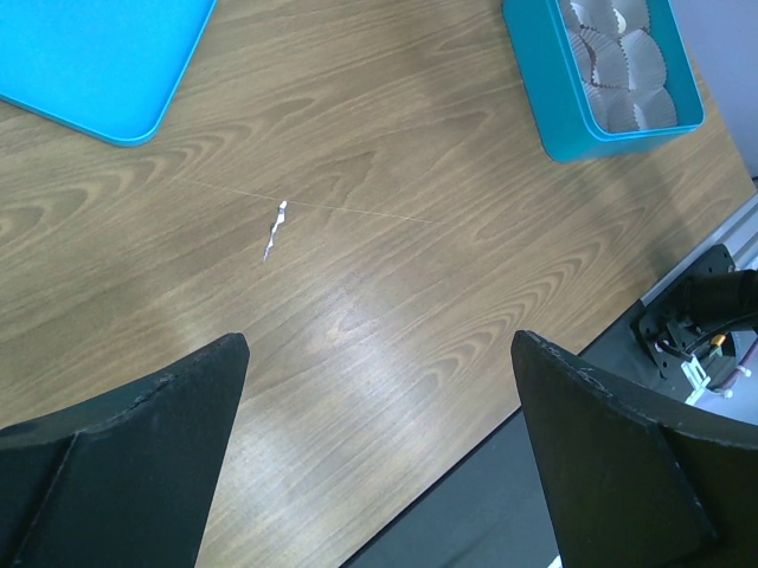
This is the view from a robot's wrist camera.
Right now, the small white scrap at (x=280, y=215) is 21.9 centimeters from the gripper tips.
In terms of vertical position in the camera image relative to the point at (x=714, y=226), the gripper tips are further down.
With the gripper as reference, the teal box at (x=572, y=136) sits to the right.
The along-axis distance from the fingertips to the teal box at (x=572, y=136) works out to 30.6 centimeters.
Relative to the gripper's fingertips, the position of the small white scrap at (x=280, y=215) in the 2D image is higher.
